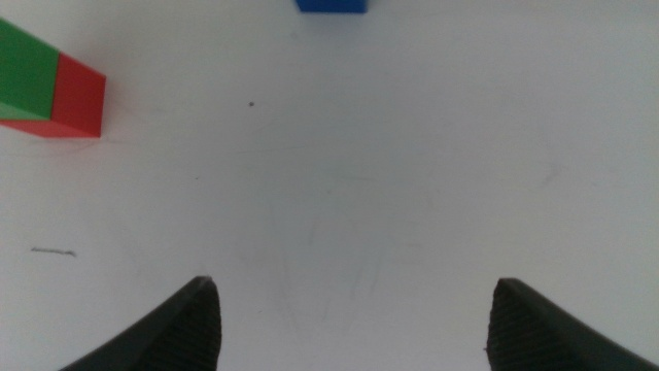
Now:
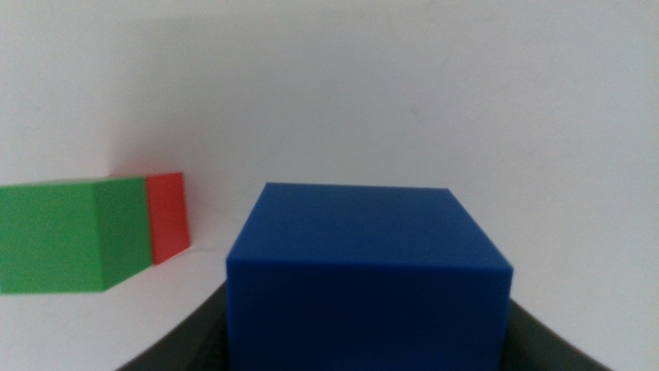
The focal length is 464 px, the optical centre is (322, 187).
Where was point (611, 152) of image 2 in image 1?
[464, 79]
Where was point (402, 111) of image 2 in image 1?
[294, 37]
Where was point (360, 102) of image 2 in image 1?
[262, 28]
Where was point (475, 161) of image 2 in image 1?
[348, 80]
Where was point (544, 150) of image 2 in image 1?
[406, 75]
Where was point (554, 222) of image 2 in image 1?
[410, 135]
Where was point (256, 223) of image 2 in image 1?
on the gripper
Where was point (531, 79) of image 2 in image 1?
[401, 17]
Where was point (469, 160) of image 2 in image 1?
[343, 79]
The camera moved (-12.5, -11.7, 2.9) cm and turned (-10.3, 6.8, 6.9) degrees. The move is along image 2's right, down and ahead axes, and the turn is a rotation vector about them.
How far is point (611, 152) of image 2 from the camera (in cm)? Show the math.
Same point in image 1: (464, 79)
Lens distortion: small
Corrected for the turn = (464, 79) rotated by (10.3, -6.8, -6.9) degrees = (393, -23)
Disparity in x = 393 - 611 = -218 px
Pixels from centre = 393 - 322 = 71 px
Depth = (focal length * move right - pixels from centre * move ahead) / disparity = (464 * (-12.5) - 71 * 2.9) / (-218) = (-5800 - 205.9) / (-218) = -6005.9 / (-218) = 27.5 cm
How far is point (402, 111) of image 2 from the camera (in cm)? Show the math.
Same point in image 1: (294, 37)
Lens distortion: small
Corrected for the turn = (294, 37) rotated by (10.3, -6.8, -6.9) degrees = (208, -57)
Disparity in x = 208 - 402 = -194 px
Pixels from centre = 208 - 322 = -114 px
Depth = (focal length * move right - pixels from centre * move ahead) / disparity = (464 * (-12.5) - (-114) * 2.9) / (-194) = (-5800 - (-330.6)) / (-194) = -5469.4 / (-194) = 28.2 cm
